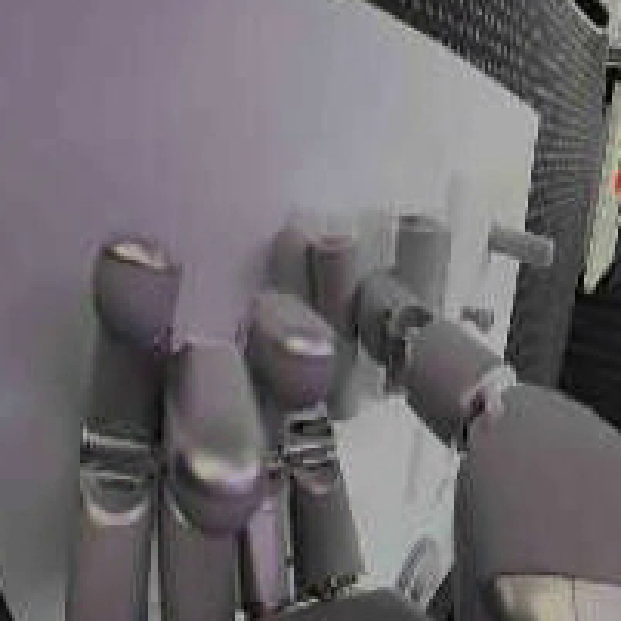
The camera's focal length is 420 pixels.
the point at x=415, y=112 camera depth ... 0.179 m
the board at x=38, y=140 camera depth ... 0.083 m
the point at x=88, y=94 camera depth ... 0.088 m
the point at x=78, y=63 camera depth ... 0.085 m
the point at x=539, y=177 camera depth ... 0.334 m
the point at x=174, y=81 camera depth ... 0.103 m
